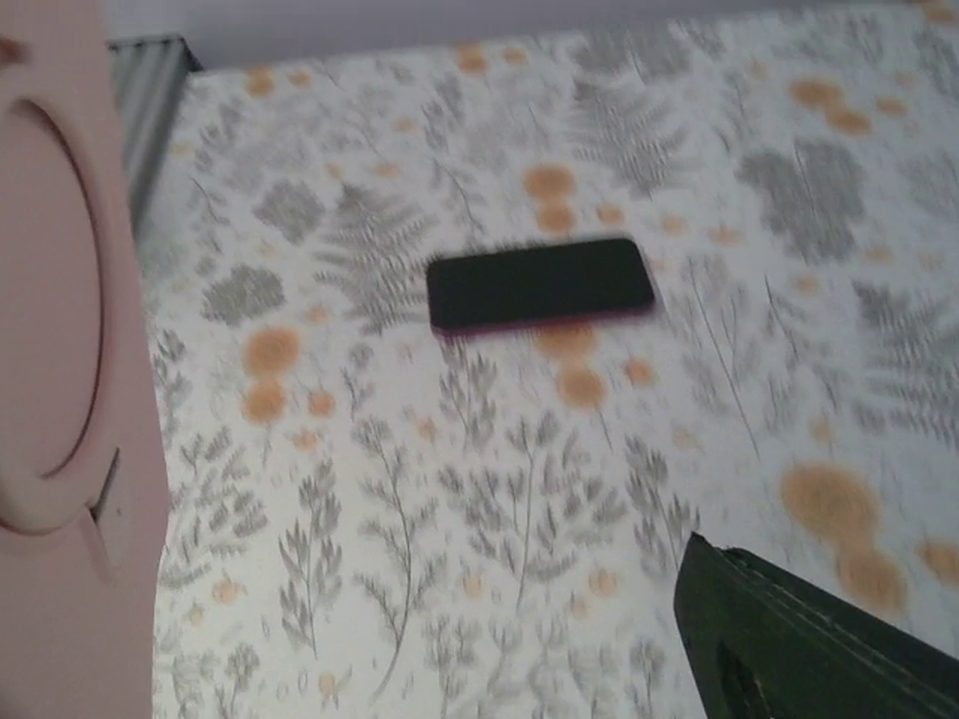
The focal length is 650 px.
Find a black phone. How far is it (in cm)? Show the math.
Location: (561, 283)
Edge pixels: (429, 299), (648, 272)
Size in pixels = sqrt((648 - 429)^2 + (299 - 272)^2) = 221 px
Real size ≈ 14.8 cm
Depth = focal length * real size / size in pixels = 650 * 14.8 / 221 = 43.5 cm
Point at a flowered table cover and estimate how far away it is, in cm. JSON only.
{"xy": [445, 498], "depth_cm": 37.0}
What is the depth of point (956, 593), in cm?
31.1
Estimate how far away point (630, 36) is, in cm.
59.7
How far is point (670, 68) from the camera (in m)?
0.56
